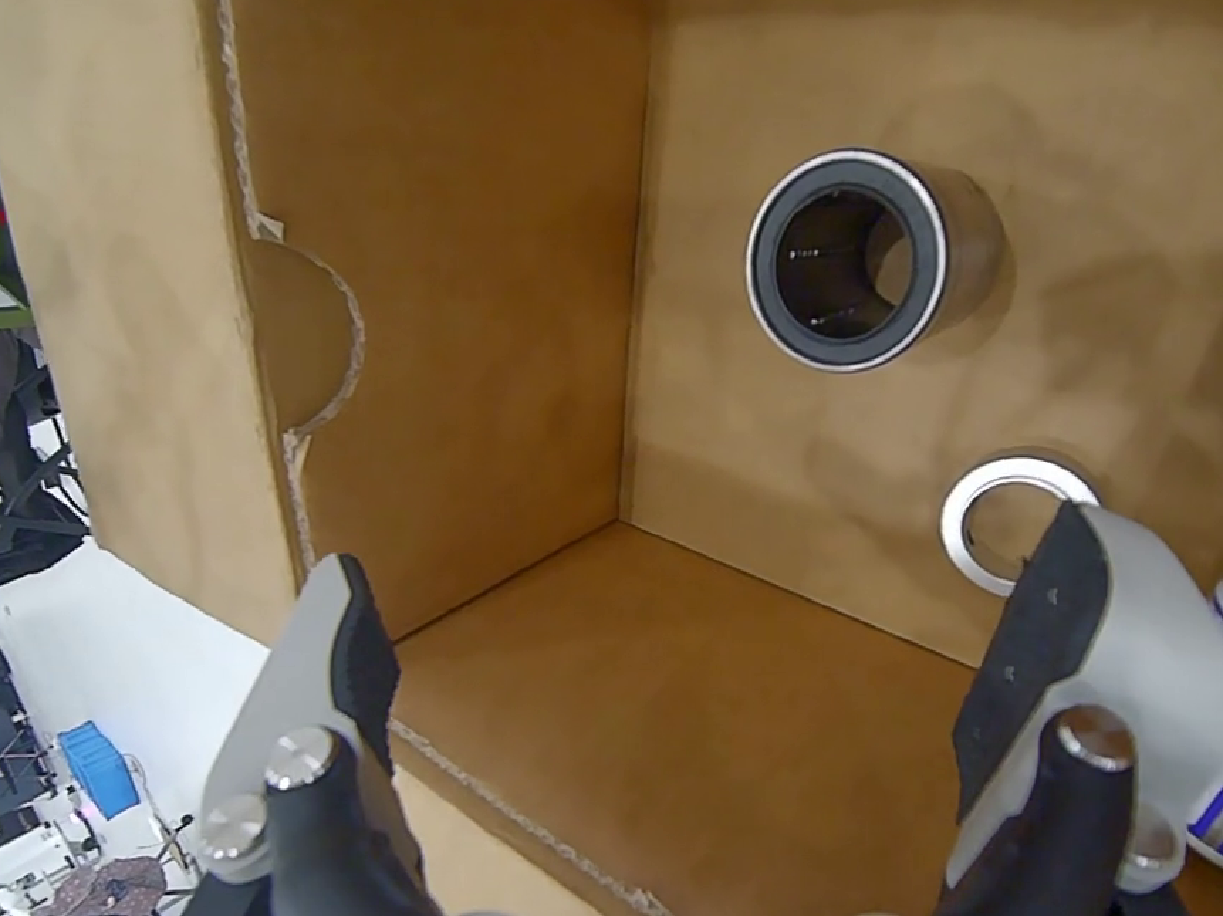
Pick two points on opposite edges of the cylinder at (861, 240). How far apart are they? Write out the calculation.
Physical size ≈ 5.0 cm
Edge pixels: (812, 157), (919, 338)
Apparent size = √((919 − 812)² + (338 − 157)²) = 210 px
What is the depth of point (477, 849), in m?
0.190
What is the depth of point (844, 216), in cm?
18.4
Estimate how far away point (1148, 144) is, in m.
0.172
